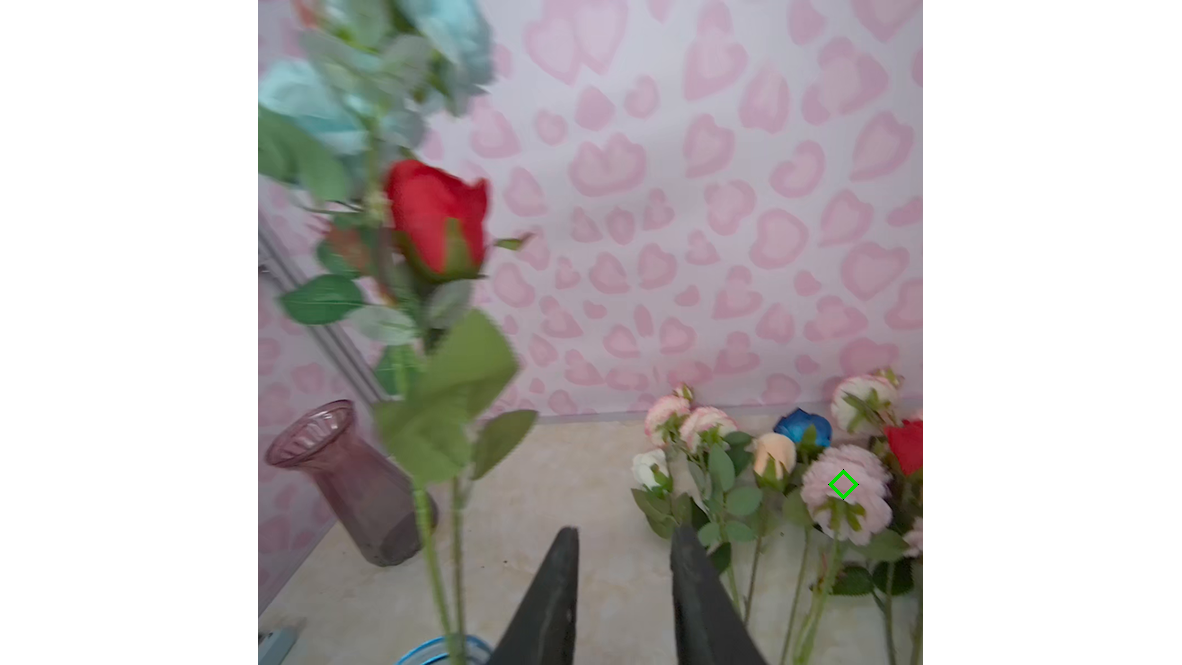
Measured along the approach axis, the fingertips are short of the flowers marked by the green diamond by 7.6 inches.
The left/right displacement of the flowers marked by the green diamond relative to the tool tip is 8.4 inches right.
